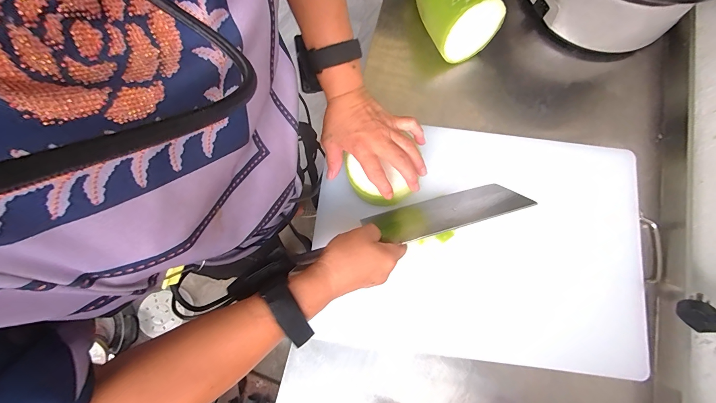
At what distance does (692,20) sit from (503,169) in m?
0.418

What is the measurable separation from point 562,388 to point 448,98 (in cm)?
46.2

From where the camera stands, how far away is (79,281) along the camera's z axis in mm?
170

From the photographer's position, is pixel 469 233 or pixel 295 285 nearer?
pixel 295 285

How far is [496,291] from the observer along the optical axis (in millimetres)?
452

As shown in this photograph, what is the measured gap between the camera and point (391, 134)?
1.277ft

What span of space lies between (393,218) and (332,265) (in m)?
0.161

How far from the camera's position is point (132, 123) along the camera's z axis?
0.160 meters

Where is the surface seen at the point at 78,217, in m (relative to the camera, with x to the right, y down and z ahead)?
(-0.138, 0.008, 0.153)

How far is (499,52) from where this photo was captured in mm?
622

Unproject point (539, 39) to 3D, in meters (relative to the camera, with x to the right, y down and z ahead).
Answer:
(0.324, -0.290, 0.557)

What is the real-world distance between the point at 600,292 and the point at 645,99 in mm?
349

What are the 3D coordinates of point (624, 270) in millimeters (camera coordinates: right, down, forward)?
(389, 100, 453)

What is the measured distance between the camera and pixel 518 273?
0.457 meters

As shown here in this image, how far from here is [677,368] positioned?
0.445m

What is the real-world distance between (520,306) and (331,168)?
333 mm

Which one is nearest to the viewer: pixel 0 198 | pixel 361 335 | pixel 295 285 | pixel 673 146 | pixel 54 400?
pixel 0 198

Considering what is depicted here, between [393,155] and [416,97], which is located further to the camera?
[416,97]

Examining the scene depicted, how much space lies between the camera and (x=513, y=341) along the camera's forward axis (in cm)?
43.1

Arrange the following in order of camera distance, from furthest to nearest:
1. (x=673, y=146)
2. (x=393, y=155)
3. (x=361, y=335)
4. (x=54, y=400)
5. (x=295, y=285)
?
(x=673, y=146)
(x=361, y=335)
(x=393, y=155)
(x=295, y=285)
(x=54, y=400)

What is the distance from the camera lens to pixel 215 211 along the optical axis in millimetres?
231

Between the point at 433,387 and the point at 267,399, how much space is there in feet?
2.989
